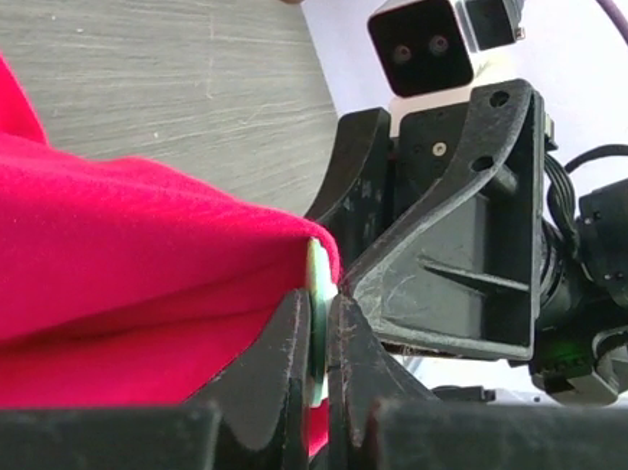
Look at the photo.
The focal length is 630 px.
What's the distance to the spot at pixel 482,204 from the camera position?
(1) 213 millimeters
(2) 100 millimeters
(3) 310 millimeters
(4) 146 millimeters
(1) 213 millimeters
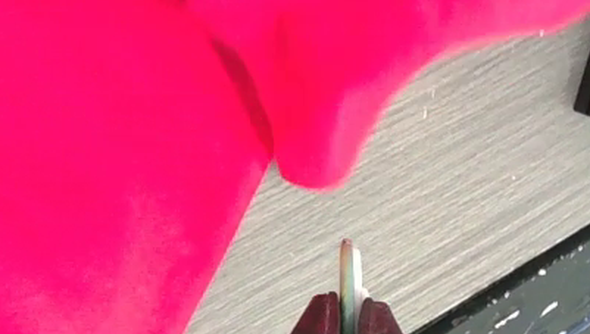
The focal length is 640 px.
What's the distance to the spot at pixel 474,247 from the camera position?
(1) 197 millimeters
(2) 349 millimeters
(2) 349 millimeters
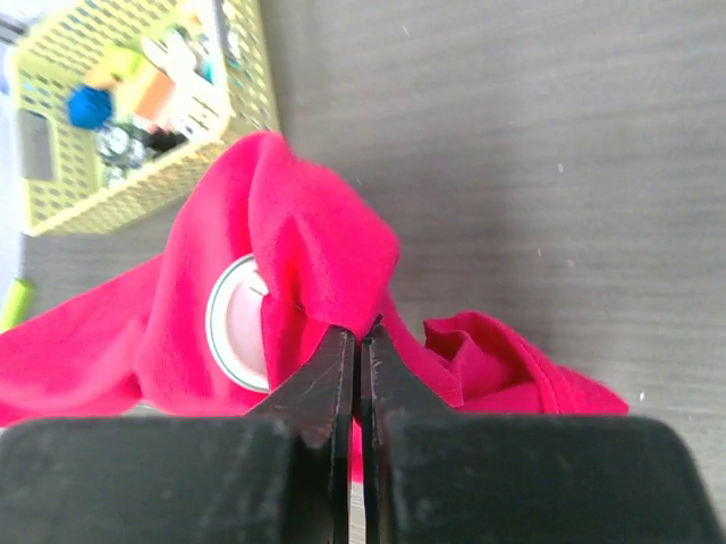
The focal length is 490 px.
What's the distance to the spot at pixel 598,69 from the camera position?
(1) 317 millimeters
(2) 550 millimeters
(1) 317 millimeters
